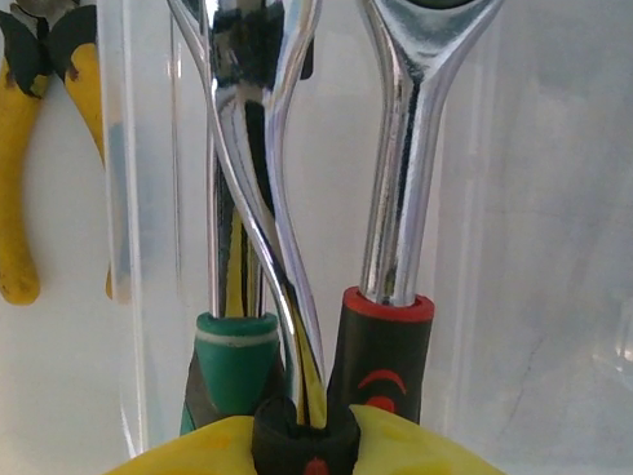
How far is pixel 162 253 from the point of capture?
0.580 ft

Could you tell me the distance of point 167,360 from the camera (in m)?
0.184

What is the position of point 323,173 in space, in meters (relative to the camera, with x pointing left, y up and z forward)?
(-0.002, 0.022, 0.173)

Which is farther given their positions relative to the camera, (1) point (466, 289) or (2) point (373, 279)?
(1) point (466, 289)

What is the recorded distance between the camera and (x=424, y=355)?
9.7cm

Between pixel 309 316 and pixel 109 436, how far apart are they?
0.150 m

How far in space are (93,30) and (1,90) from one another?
0.117ft

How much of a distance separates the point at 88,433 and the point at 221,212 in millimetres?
149

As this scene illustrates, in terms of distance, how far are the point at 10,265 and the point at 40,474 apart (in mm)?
90

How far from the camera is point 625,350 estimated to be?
0.188 m

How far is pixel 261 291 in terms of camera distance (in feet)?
0.310

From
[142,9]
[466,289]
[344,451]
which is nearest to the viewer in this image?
[344,451]

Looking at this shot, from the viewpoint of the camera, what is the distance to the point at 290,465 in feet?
0.226

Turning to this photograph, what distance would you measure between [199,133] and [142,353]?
0.083 metres

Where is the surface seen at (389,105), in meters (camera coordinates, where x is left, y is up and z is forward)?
(-0.013, 0.023, 0.090)

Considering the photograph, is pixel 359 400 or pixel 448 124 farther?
pixel 448 124

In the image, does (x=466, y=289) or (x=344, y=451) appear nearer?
(x=344, y=451)

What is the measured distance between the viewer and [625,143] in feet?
0.575

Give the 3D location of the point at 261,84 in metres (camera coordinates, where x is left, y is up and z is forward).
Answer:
(0.008, 0.022, 0.073)

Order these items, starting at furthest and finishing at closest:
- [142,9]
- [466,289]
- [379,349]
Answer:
1. [466,289]
2. [142,9]
3. [379,349]

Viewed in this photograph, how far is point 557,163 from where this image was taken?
17.6cm

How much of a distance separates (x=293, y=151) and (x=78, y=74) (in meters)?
0.073

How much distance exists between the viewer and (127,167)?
0.172 m
